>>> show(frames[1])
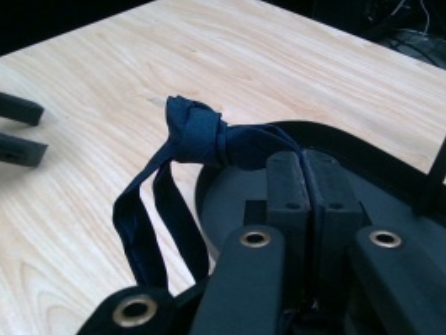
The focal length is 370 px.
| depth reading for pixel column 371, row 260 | 2.5 in. |
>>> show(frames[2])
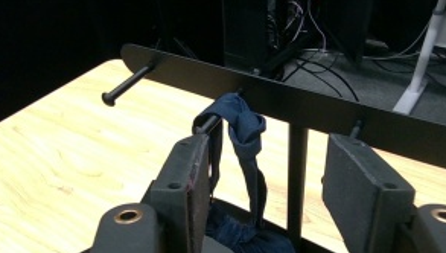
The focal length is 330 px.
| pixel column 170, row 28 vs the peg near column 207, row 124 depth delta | 53.6 in. |
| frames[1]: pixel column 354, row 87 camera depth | 15.7 in. |
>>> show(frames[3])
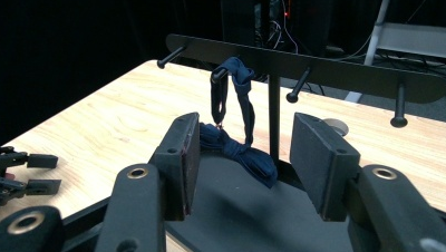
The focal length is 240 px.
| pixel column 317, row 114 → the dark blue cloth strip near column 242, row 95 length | 10.3 in. |
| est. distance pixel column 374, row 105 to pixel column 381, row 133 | 46.3 in. |
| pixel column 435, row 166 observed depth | 12.5 in. |
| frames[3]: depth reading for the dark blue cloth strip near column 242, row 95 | 8.4 in. |
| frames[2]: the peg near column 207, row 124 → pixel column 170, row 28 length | 57.0 in. |
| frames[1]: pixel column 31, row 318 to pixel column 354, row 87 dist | 14.3 in. |
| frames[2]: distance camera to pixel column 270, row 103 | 7.1 in. |
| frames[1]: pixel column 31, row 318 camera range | 9.9 in. |
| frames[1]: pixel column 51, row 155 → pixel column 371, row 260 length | 13.9 in. |
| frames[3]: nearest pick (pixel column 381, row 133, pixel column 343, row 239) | Pixel column 343, row 239. |
